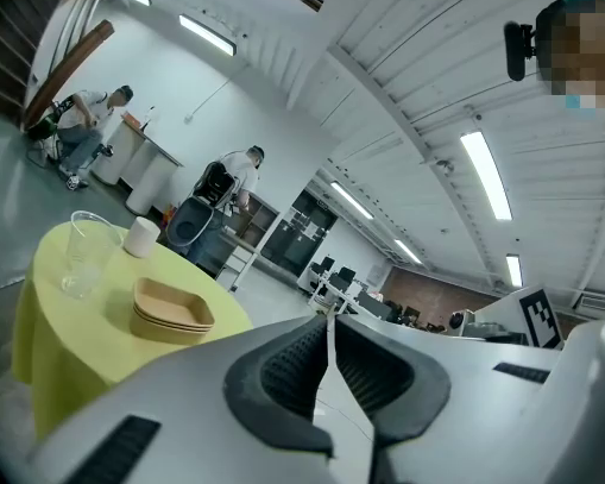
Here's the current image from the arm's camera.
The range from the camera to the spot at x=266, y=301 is 283.9 centimeters.
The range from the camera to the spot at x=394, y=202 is 314.4 centimeters.
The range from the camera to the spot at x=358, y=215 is 403.7 centimeters.
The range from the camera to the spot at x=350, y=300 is 311.3 centimeters.
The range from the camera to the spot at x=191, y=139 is 192.6 centimeters.
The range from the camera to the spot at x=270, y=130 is 221.6 centimeters.
